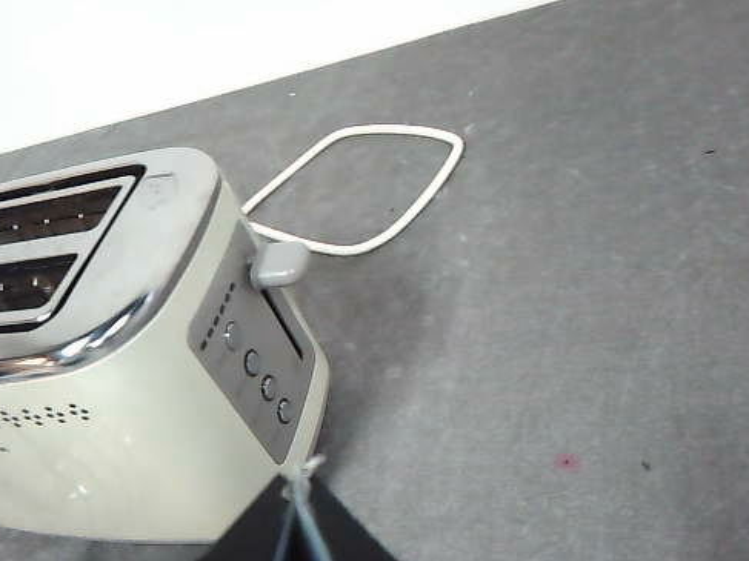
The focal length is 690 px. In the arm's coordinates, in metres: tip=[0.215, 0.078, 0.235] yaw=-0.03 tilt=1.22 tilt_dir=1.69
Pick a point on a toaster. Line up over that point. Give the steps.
Toaster: at (77, 343)
Going straight down, the gripper lands: below the image
Offset right in the image ≈ -0.116 m
Offset up in the image ≈ 0.128 m
Image right, in the arm's axes = (cos(yaw), sin(yaw)) = (cos(-0.03), sin(-0.03)) = (1.000, -0.030)
Image up, in the arm's axes = (-sin(yaw), cos(yaw)) = (0.030, 1.000)
Move = offset right × image right + offset up × image up = -0.116 × (1.000, -0.030) + 0.128 × (0.030, 1.000) = (-0.112, 0.131) m
Target = tip + move = (0.215, 0.078) + (-0.112, 0.131) = (0.103, 0.209) m
Length of the move = √((-0.112)² + 0.131²) = 0.172 m
Already lined up (within 0.02 m)? 0.172 ≥ 0.02, so no
